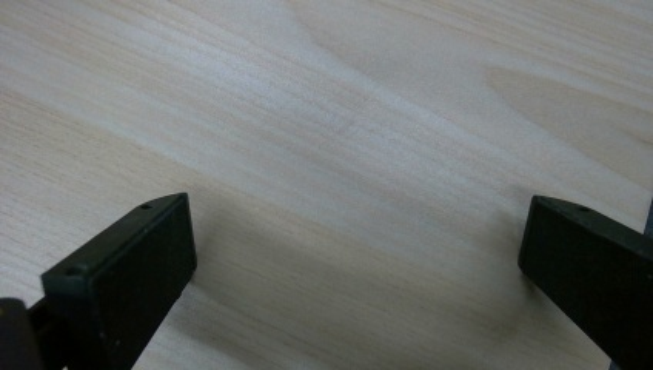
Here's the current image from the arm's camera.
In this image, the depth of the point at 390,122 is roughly 0.103 metres.
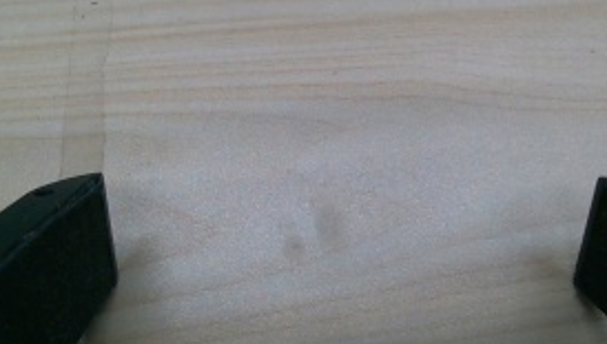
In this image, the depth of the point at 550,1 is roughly 0.175 metres.
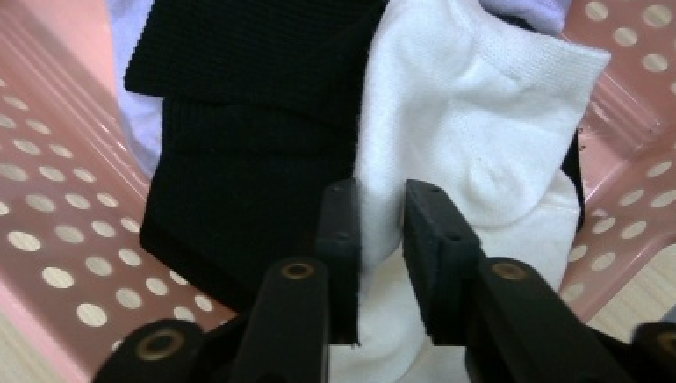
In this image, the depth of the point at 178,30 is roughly 0.169 metres.
